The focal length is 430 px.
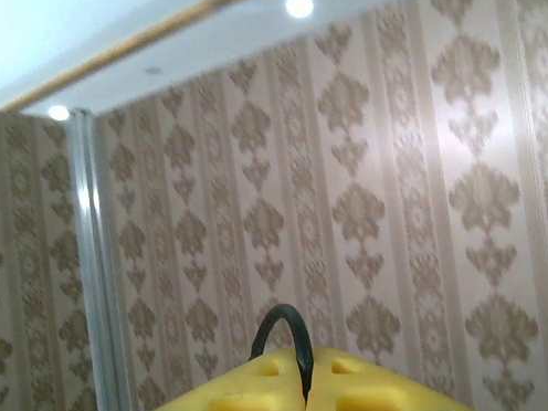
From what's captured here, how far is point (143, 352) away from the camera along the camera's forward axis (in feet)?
2.458

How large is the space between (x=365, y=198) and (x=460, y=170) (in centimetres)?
11.2

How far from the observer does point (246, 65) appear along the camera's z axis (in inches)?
23.17

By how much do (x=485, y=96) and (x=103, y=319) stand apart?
2.244ft

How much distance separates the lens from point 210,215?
643 mm

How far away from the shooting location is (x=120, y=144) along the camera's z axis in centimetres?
74.9

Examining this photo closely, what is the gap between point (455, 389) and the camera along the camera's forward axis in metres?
0.453

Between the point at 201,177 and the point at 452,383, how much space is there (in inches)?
16.87

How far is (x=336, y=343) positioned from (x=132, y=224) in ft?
1.334

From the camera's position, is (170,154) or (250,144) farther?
(170,154)

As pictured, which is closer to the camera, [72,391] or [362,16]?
[362,16]

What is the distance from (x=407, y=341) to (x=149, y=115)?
512mm

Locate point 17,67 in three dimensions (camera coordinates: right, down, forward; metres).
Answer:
(-1.780, -0.955, 3.075)

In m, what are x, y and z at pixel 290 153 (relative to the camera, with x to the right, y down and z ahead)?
(0.021, -0.068, 0.559)

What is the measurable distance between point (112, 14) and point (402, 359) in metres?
2.655

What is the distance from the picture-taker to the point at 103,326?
0.760 metres

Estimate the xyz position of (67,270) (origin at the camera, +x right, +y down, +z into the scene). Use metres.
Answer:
(-0.349, 0.110, 0.750)

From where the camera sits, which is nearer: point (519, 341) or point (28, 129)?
point (519, 341)

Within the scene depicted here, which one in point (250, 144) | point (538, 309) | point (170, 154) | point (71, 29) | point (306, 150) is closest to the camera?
point (538, 309)

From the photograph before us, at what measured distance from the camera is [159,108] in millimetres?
690

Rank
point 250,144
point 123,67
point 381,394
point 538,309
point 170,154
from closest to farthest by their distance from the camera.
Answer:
point 381,394 → point 538,309 → point 250,144 → point 170,154 → point 123,67

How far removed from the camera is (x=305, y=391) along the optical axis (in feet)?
0.235

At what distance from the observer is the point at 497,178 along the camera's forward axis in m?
0.419
